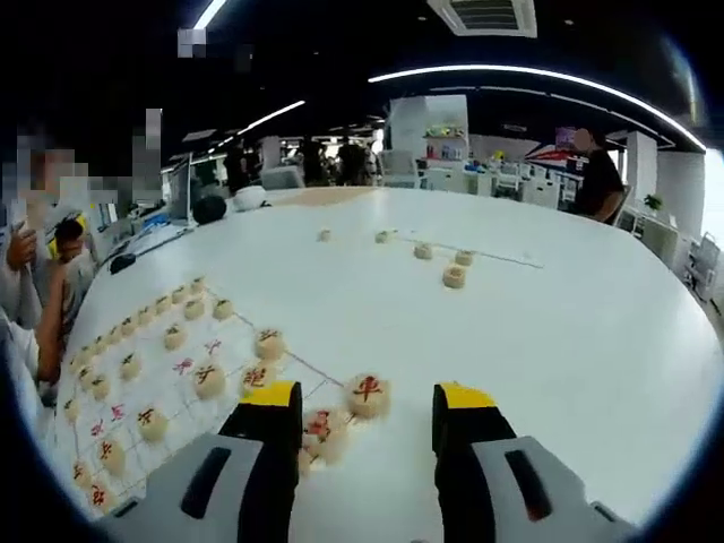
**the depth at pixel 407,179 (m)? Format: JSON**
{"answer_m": 2.563}

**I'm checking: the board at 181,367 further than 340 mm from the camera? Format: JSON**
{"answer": false}

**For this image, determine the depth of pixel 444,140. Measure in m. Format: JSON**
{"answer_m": 3.251}

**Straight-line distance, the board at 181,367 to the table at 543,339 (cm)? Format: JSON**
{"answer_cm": 31.5}

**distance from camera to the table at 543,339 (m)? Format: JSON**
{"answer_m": 0.159}

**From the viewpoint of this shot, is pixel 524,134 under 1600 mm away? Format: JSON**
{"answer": false}

